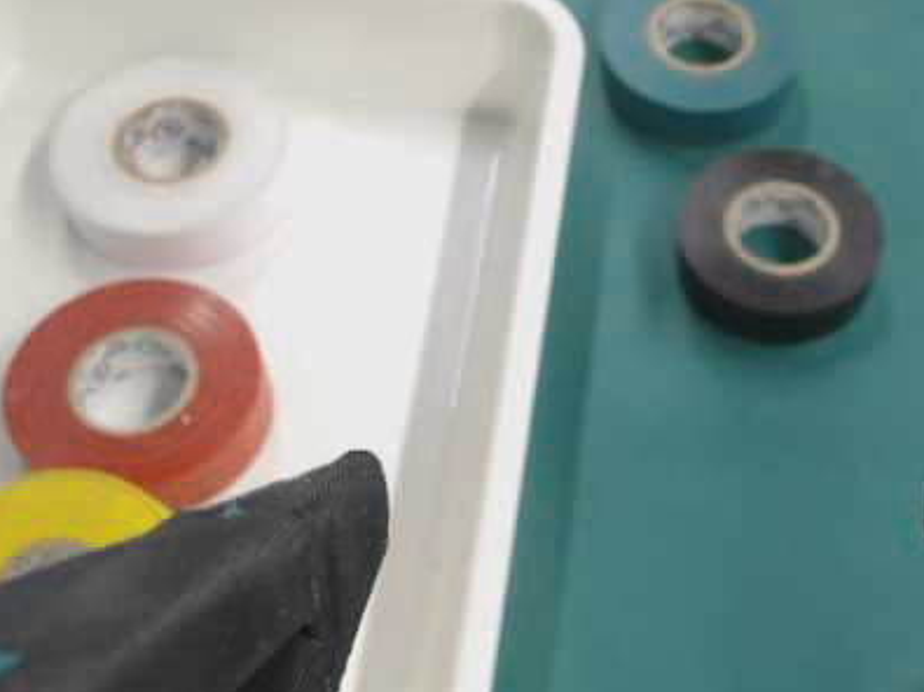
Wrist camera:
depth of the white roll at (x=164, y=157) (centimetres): 49
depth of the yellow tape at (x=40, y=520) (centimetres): 40
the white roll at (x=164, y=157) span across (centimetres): 7
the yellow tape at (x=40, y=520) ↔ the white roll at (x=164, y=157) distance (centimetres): 14
